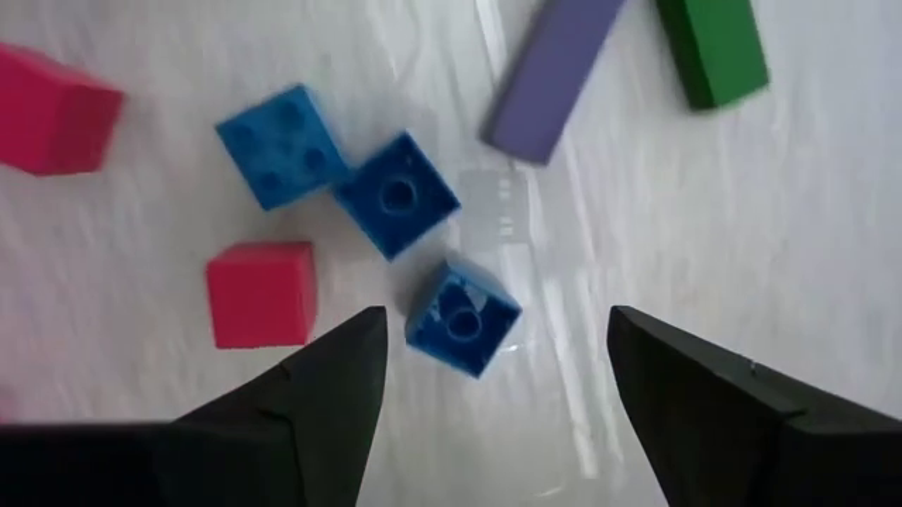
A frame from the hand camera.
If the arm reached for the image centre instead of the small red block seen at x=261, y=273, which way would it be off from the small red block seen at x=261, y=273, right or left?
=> Right.
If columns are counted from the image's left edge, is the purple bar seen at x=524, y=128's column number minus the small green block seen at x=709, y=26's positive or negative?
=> Negative.
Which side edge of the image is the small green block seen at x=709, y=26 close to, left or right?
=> Right.
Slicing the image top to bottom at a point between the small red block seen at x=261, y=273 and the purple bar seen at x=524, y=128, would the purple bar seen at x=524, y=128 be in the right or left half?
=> Right.
